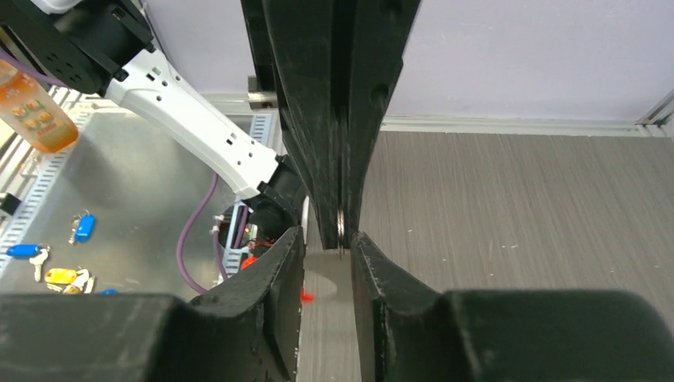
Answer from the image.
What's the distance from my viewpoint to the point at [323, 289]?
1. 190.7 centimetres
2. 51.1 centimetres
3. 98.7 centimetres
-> 2. 51.1 centimetres
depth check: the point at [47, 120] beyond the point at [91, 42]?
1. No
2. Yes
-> 2. Yes
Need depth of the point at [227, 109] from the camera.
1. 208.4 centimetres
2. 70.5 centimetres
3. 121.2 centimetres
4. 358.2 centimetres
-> 2. 70.5 centimetres
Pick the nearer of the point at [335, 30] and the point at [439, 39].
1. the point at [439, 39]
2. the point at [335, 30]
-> 2. the point at [335, 30]
